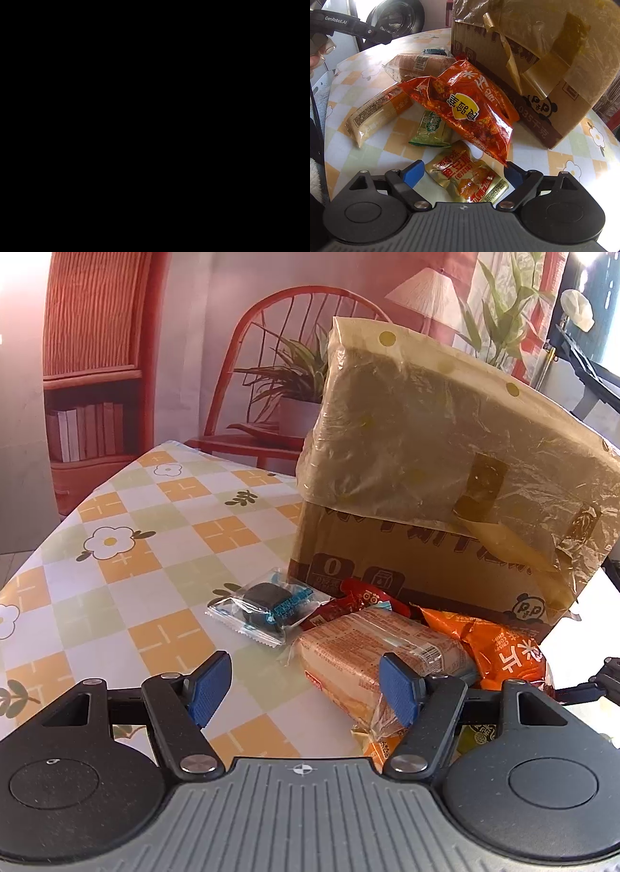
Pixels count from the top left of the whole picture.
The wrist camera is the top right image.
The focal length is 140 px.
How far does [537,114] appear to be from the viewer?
0.179 meters

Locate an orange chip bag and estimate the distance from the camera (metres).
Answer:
(465, 108), 0.139 metres

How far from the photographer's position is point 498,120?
145mm

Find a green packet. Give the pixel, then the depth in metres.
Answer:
(431, 130), 0.172 metres

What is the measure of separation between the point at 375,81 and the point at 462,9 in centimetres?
22.1

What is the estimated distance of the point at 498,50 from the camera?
0.187m

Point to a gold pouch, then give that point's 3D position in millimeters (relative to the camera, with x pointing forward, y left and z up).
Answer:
[472,178], at (152, -10, -56)

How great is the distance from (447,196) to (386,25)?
5.140 ft

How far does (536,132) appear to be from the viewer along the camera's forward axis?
19.3cm

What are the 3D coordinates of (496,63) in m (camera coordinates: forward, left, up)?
(0.203, -0.050, 0.099)

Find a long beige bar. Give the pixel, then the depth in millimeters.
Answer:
(376, 114), 166 millimeters

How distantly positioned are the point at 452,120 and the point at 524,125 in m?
0.126

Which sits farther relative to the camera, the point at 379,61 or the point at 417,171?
the point at 379,61

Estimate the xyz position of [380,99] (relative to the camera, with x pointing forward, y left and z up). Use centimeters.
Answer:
(17.9, 11.8, 4.1)

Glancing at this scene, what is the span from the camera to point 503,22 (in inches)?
5.84

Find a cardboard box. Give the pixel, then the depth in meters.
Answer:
[533, 81], 0.108 meters

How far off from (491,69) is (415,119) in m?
0.142

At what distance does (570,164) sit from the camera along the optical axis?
173mm

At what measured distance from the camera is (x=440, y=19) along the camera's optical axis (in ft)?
3.098

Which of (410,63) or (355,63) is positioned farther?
(355,63)

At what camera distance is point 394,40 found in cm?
39.8

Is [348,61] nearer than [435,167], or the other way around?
[435,167]
